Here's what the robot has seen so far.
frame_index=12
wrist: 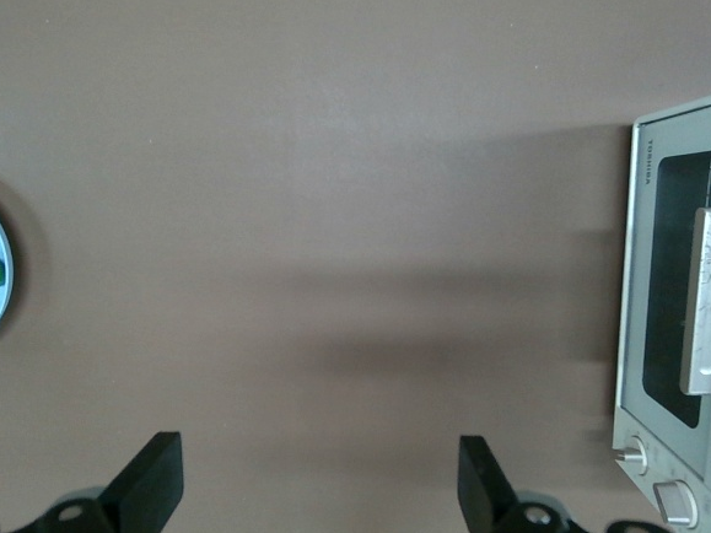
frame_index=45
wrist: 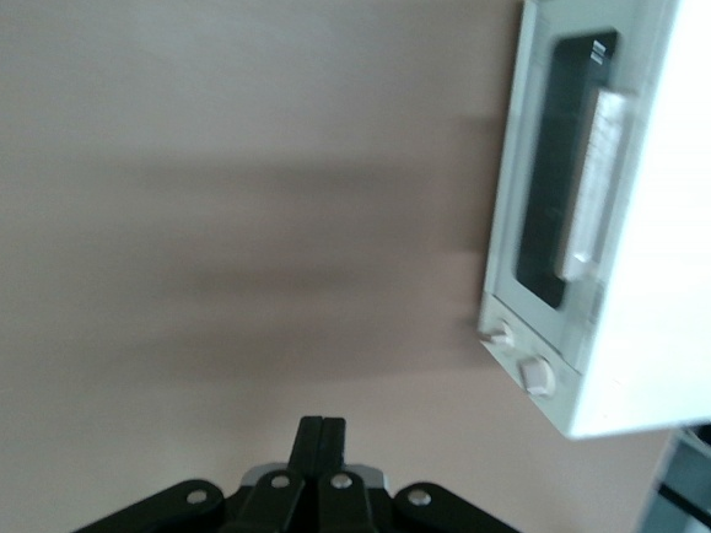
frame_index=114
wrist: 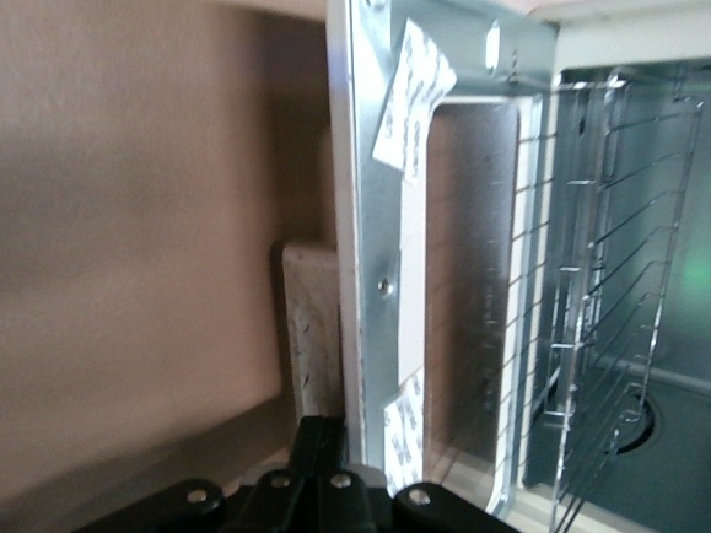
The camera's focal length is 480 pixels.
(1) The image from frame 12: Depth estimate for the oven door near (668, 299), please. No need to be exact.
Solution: 0.41 metres
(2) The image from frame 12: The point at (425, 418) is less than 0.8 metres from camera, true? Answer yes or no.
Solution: yes
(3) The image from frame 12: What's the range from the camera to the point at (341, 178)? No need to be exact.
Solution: 0.51 metres
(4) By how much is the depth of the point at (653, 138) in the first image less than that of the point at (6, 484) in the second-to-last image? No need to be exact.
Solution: 0.09 metres
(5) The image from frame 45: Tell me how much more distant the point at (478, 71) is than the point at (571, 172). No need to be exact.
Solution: 0.09 metres
